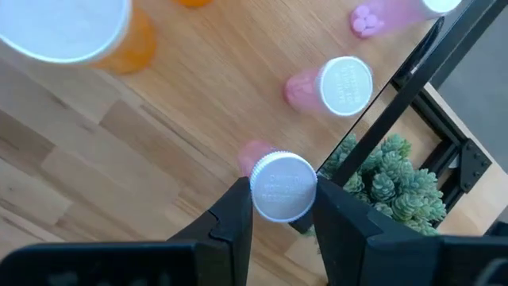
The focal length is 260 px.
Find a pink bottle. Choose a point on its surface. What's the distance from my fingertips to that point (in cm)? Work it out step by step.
Where the fingertips would meet: at (284, 186), depth ≈ 10.9 cm
Pink bottle: at (329, 90), depth ≈ 11.5 cm
Ahead = object depth - fingertip depth = 11.5 - 10.9 = 0.6 cm
Right of the fingertips ≈ 2.1 cm
Down from the fingertips ≈ -4.2 cm
Total distance = sqrt(ahead^2 + right^2 + down^2) = sqrt(0.6^2 + 2.1^2 + (-4.2)^2) = 4.7 cm
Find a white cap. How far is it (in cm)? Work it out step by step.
Pixel: (282, 175)
Edge pixels: (283, 151), (283, 222)
Size in the image = 222 - 151 = 71 px
Real size ≈ 2.7 cm
Distance from the camera = focal length * real size / size in the image = 260 * 2.7 / 71 = 9.9 cm
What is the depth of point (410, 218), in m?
0.231
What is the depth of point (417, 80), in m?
0.156
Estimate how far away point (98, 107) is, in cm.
28.1
